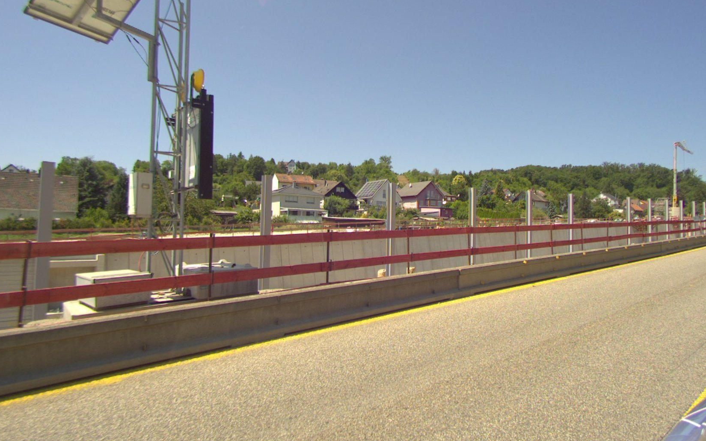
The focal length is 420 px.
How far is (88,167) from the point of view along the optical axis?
67.0 m

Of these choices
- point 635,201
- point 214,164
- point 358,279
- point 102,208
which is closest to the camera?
point 214,164

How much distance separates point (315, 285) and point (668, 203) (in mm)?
32157

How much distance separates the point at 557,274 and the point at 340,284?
31.3 m

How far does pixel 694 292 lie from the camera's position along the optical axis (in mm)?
7952

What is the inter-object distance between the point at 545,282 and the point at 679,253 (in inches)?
398

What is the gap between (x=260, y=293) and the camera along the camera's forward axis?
34775mm

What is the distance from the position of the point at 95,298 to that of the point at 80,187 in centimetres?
4897

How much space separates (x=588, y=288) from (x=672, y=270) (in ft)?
14.8

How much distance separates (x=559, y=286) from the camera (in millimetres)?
8486

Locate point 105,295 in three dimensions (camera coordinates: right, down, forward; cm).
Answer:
(-1605, 466, 2771)

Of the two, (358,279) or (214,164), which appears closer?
(214,164)

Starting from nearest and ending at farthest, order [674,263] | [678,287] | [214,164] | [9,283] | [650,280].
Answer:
1. [214,164]
2. [678,287]
3. [650,280]
4. [674,263]
5. [9,283]

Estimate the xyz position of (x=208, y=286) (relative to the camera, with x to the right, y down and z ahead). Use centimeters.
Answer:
(-1088, 480, 3210)

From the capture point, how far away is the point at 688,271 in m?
10.6

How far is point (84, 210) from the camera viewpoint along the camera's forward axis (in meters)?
64.3

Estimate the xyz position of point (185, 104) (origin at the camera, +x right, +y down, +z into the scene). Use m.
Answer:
(-2.63, -1.76, 6.65)

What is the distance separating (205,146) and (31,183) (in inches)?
2550

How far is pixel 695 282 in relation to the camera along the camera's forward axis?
9.07 m

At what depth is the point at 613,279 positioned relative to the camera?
951 cm

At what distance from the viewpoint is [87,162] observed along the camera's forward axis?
221 ft

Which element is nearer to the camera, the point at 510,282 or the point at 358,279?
the point at 510,282

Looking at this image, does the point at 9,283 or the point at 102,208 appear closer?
the point at 9,283
